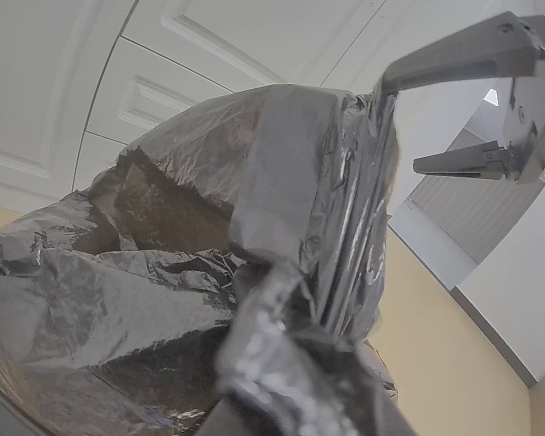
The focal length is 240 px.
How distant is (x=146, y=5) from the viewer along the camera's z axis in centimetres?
27.2

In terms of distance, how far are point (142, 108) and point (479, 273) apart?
2381mm

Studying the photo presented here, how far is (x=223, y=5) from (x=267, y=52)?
0.403ft

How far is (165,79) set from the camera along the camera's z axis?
0.372m

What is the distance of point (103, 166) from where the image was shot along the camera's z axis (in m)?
0.441

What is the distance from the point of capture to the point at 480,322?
1440mm

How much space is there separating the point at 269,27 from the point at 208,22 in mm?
113

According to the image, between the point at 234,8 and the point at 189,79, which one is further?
the point at 189,79

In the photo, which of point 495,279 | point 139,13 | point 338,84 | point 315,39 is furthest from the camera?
point 495,279

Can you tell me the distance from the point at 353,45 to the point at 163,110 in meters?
0.430

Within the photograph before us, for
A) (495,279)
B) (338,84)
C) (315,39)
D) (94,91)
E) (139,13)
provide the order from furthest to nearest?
(495,279) → (338,84) → (315,39) → (94,91) → (139,13)

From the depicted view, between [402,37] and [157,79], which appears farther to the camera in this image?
[402,37]

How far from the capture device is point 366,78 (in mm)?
510

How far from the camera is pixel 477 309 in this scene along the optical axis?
1.493 metres

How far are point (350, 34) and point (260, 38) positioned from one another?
0.208m

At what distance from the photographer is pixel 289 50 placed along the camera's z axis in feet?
1.340

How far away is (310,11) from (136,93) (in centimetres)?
36.3

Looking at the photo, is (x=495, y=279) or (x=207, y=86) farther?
(x=495, y=279)

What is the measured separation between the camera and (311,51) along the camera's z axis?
42.2 cm

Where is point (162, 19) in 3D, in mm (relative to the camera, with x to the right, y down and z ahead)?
(-191, -313, 298)

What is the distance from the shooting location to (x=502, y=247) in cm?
144.7

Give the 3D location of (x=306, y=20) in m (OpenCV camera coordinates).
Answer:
(0.056, -0.384, 0.370)

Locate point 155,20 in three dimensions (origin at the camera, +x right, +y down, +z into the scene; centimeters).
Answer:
(-20.3, -31.0, 29.4)
